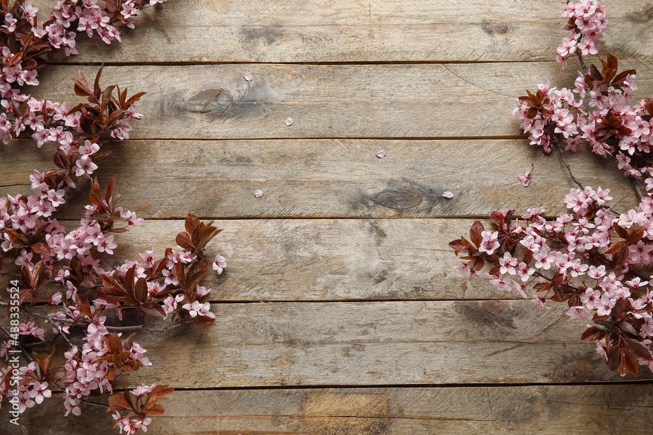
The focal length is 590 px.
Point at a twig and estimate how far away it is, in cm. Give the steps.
Pixel: (107, 327)
Edge pixels: (0, 304), (180, 325)
Size in the image = √((180 − 0)² + (325 − 304)²) = 181 px
True size ≈ 18.0 cm
Distance from the camera = focal length × true size ÷ size in the image = 590 × 18.0 ÷ 181 = 58.7 cm
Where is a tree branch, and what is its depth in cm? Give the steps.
Pixel: (568, 166)
Edge pixels: (556, 142), (581, 188)
Size in the image = √((581 − 556)² + (188 − 142)²) = 52 px
True size ≈ 5.6 cm
Distance from the camera = focal length × true size ÷ size in the image = 590 × 5.6 ÷ 52 = 63.5 cm
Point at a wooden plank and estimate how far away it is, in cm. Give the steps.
Pixel: (373, 345)
Edge pixels: (144, 345), (642, 368)
Size in the image = √((642 − 144)² + (368 − 345)²) = 499 px
True size ≈ 50.0 cm
Distance from the camera = focal length × true size ÷ size in the image = 590 × 50.0 ÷ 499 = 59.1 cm
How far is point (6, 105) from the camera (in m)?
0.606
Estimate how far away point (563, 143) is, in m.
0.626
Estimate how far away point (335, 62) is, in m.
0.641
